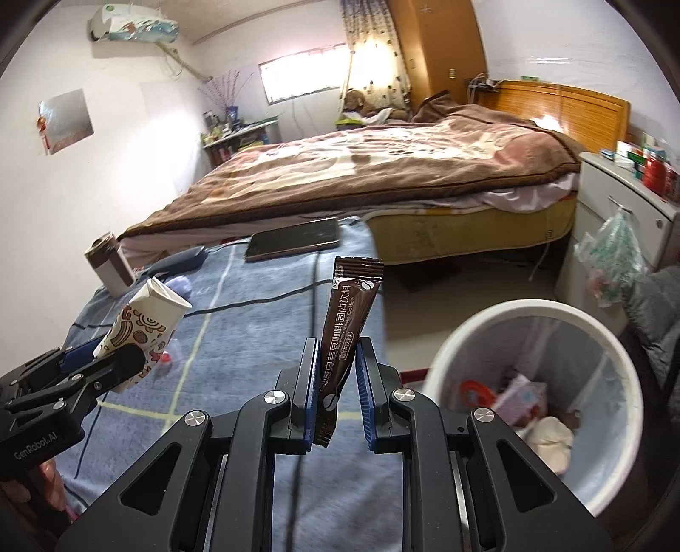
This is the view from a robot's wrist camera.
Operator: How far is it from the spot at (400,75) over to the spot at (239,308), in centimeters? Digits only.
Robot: 269
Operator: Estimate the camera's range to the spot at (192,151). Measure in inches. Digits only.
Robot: 77
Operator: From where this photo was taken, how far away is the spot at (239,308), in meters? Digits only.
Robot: 0.32
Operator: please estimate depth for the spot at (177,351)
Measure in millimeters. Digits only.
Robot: 287
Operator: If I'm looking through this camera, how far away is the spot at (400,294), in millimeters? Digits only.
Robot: 989
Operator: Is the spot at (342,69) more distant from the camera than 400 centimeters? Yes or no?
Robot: No.
